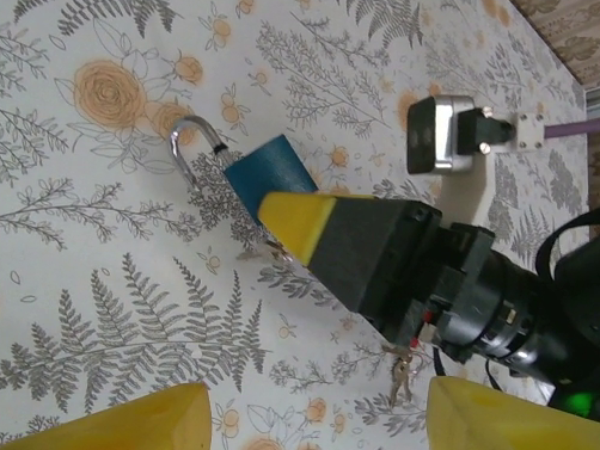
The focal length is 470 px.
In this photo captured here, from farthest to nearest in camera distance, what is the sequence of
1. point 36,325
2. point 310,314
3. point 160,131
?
point 310,314 → point 160,131 → point 36,325

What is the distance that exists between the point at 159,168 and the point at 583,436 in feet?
0.85

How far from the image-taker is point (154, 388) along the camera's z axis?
267 millimetres

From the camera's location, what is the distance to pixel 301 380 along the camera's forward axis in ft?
1.10

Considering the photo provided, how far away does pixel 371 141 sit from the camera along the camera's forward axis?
1.362 feet

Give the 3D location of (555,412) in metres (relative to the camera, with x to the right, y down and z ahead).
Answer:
(0.042, 0.031, 0.074)

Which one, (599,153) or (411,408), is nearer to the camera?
(411,408)

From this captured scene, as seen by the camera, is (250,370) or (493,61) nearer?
(250,370)

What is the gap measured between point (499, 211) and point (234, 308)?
38.2 cm

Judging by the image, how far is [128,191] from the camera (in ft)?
0.89

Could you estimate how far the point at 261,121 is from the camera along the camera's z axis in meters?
0.34

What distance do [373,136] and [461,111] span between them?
18.5cm

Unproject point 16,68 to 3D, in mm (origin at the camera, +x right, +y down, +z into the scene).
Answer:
(-145, -80, 241)

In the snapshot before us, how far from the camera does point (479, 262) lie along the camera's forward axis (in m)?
0.21

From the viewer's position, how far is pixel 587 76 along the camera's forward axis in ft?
2.64

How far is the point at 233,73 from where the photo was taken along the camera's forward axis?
328mm

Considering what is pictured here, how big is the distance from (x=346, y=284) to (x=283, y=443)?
0.16 m

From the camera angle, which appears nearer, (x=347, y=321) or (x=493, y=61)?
(x=347, y=321)

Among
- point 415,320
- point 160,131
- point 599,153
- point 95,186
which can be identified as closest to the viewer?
point 415,320

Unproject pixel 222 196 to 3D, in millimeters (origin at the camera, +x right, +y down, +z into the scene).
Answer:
(-51, -19, 311)

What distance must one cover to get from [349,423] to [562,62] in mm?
700

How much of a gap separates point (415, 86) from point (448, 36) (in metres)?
0.11

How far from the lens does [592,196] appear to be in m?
0.81
